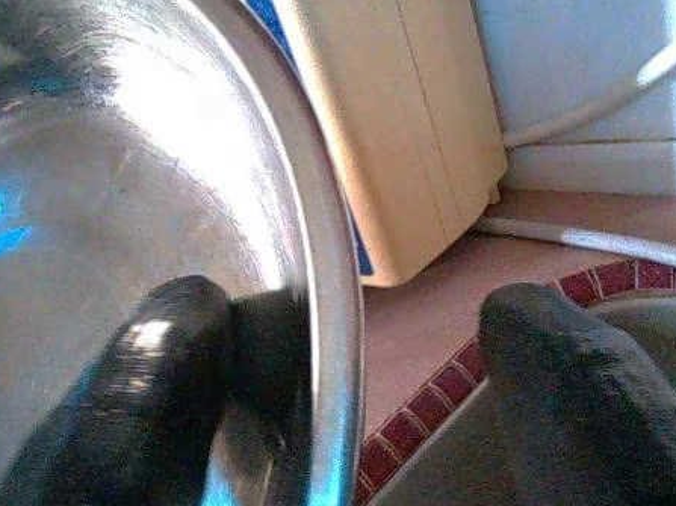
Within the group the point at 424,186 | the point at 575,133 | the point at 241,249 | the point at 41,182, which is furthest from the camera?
the point at 575,133

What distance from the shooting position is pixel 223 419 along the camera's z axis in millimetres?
94

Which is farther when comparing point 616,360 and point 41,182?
point 41,182

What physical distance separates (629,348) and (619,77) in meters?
0.33

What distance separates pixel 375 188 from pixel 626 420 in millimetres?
263

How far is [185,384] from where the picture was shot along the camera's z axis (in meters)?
0.07

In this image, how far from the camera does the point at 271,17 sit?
290 mm

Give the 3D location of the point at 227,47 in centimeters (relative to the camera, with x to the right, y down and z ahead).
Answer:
(-1.7, -3.2, 9.5)

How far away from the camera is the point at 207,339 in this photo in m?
0.08

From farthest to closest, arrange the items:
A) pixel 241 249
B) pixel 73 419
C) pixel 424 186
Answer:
pixel 424 186 → pixel 241 249 → pixel 73 419

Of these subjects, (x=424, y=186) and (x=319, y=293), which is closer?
(x=319, y=293)

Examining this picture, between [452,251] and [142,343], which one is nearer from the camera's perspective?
[142,343]

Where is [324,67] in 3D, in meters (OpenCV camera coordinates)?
(-0.007, -0.089, 0.293)

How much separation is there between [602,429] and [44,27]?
12.9 centimetres

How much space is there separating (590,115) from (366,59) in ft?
0.51

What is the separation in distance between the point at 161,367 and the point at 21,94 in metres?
0.11

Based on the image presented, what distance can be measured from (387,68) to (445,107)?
0.05 metres

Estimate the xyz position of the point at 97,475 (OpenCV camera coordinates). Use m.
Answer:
(-0.024, 0.022, 0.057)

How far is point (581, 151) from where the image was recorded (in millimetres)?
396

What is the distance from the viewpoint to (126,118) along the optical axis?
0.439 ft

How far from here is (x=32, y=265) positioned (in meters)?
0.14

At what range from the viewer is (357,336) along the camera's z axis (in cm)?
7.4

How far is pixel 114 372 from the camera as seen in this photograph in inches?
2.59
